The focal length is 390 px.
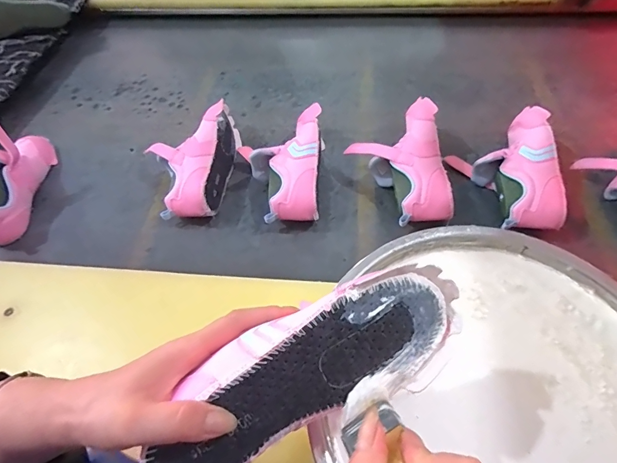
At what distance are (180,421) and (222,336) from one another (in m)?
0.067

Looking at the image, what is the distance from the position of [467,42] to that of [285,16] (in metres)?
0.469

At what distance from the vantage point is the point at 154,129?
78.3cm

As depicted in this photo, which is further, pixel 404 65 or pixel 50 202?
pixel 404 65

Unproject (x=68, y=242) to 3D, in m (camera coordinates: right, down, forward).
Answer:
(-0.395, 0.018, 0.637)

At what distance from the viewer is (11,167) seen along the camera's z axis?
0.633m

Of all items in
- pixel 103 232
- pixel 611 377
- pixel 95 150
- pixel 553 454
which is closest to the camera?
pixel 553 454

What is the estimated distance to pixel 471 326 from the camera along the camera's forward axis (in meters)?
0.393

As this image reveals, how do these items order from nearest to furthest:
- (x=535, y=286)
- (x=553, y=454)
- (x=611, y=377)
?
(x=553, y=454) < (x=611, y=377) < (x=535, y=286)

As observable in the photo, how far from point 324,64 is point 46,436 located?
0.842 m

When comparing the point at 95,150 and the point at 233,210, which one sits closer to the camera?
the point at 233,210

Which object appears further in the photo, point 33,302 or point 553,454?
point 33,302

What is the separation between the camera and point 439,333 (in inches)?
10.86

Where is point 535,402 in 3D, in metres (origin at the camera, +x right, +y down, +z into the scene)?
(0.205, 0.155, 0.349)

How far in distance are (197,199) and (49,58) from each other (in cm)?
69.8

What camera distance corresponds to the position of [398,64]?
84.4 centimetres

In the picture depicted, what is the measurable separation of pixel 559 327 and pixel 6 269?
711 mm

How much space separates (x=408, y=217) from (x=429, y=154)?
109 millimetres

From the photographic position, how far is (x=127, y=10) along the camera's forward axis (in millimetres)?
1032

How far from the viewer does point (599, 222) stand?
0.612 meters

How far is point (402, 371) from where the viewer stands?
0.863ft

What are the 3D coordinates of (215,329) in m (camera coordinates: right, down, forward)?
(-0.068, 0.071, 0.282)

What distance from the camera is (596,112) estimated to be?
755 millimetres
